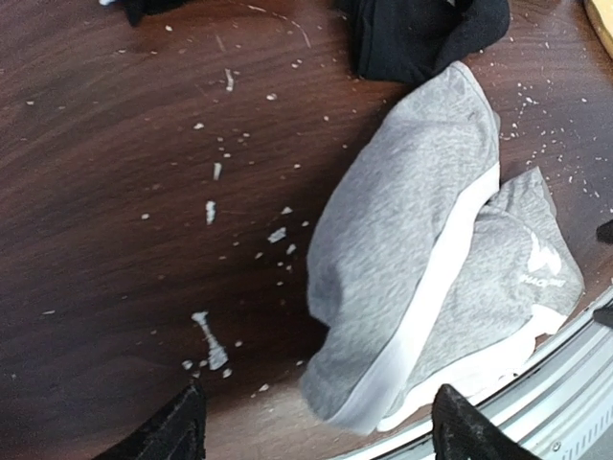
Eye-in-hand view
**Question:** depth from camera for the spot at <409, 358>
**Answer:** About 11.1 cm

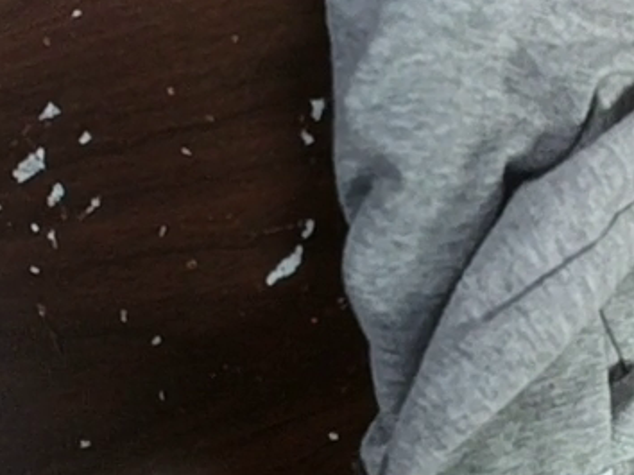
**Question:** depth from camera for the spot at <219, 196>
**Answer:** About 13.8 cm

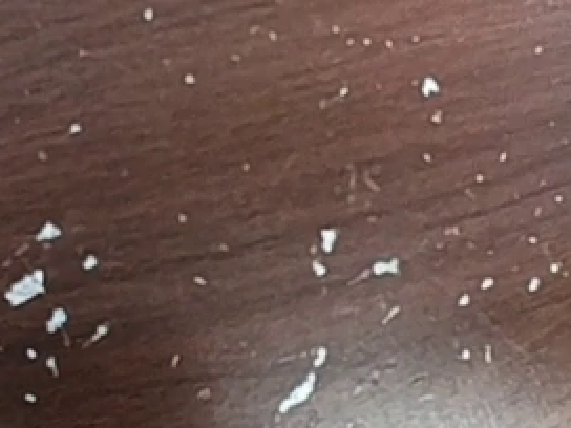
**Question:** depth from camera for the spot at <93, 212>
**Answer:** About 15.9 cm

